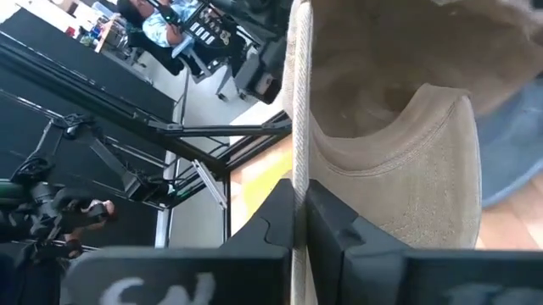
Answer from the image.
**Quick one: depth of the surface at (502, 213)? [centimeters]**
36

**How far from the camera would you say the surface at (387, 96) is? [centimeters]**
19

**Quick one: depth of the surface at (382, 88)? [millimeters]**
193

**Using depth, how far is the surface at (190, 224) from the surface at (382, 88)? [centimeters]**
257

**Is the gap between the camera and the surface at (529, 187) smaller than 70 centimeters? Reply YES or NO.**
YES

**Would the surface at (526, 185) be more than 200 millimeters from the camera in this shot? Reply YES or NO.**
YES

